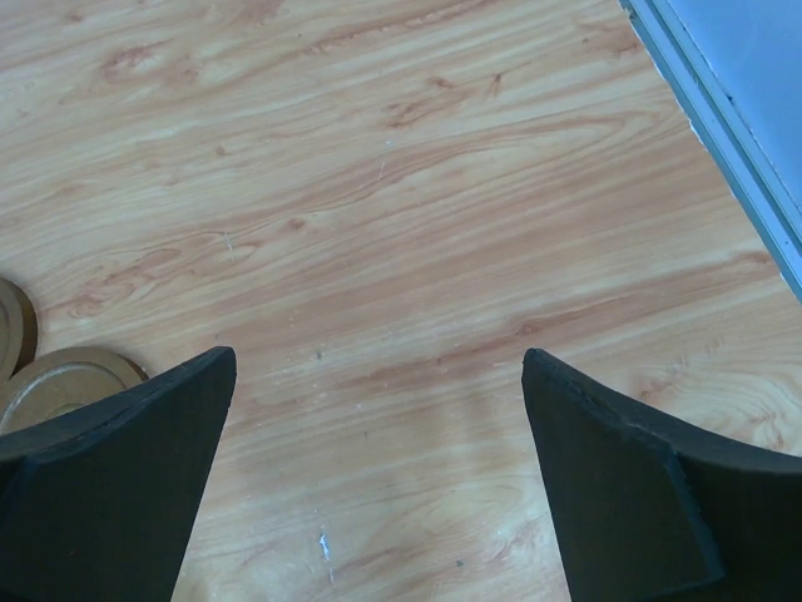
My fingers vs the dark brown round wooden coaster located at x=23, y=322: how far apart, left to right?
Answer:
For the dark brown round wooden coaster located at x=23, y=322: 0.232 m left.
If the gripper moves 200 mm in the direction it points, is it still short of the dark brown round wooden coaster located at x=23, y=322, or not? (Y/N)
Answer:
N.
